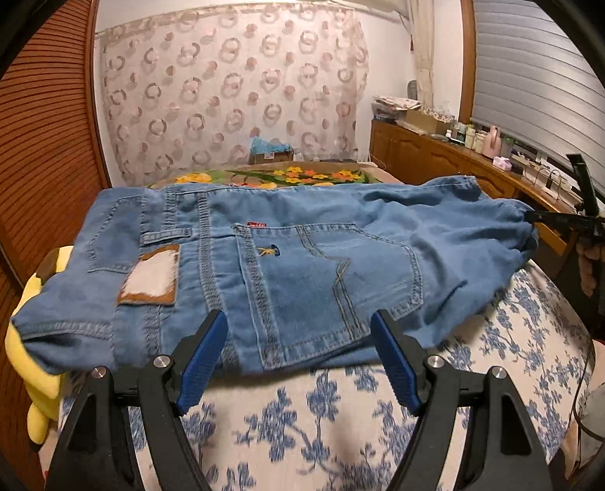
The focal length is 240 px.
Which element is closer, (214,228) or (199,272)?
(199,272)

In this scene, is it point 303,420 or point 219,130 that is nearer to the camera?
point 303,420

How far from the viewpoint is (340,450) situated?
111 millimetres

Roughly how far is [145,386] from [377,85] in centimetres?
243.5

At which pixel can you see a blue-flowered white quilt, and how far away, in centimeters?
(304, 428), 12.5 centimeters

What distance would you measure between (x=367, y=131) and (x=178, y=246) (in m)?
2.262

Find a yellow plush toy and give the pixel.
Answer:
(29, 374)

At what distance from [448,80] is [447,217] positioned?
1962 mm

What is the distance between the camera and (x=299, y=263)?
0.213 meters

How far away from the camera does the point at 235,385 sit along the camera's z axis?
0.149m

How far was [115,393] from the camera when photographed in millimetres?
50

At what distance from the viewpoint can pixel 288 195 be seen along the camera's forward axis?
282 millimetres

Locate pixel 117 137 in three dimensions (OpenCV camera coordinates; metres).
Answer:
(-1.496, -0.898, 1.371)

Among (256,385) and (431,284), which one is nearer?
(256,385)

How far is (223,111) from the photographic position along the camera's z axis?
1.608 m

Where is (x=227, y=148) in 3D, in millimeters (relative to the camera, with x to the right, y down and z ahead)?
(-615, -804, 1794)

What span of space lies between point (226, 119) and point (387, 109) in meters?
1.361

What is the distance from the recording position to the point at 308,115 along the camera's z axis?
181.9 centimetres

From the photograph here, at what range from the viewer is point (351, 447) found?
0.112m

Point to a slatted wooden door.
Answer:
[40, 130]
